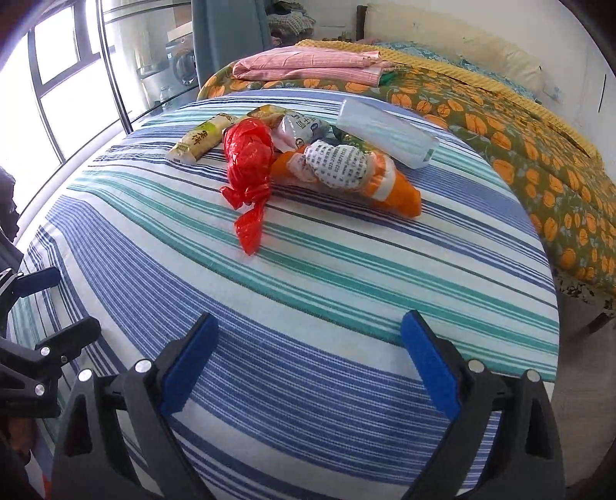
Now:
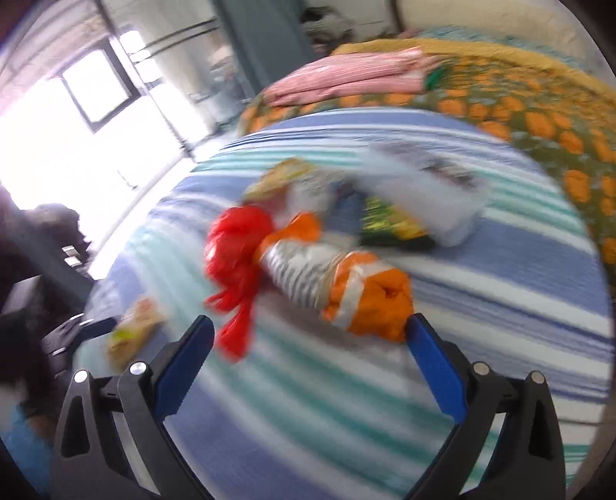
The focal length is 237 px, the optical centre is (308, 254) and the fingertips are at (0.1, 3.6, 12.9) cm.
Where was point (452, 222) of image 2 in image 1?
[413, 155]
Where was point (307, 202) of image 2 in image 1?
[296, 132]
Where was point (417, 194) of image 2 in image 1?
[387, 132]
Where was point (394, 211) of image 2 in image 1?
[366, 144]
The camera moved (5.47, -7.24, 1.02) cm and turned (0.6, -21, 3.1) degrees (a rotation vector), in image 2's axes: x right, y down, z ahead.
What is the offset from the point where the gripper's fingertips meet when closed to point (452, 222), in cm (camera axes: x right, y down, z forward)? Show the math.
In image 1: (413, 155)
Lens distortion: too large to triangulate
Depth ≈ 12.3 cm
Right of the camera ≈ 8.7 cm
Down from the camera ≈ -2.0 cm
Offset = (right, down, depth) - fingertips = (8.7, -2.0, 12.3) - (0.1, 3.6, 12.9) = (8.6, -5.6, -0.6) cm
Is that point where the fingertips would close? no
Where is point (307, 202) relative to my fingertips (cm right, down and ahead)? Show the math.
In image 1: (296, 132)
Lens distortion: too large to triangulate
Depth ≈ 18.1 cm
Right of the camera = (x - centre x) × depth / focal length = (307 - 308) × 18.1 / 237 = -0.1 cm
Down from the camera = (y - centre y) × depth / focal length = (202 - 254) × 18.1 / 237 = -4.0 cm
Offset = (right, down, depth) - fingertips = (-0.1, -4.0, 18.1) - (0.1, 3.6, 12.9) = (-0.2, -7.6, 5.2) cm
Is that point where the fingertips would close? no
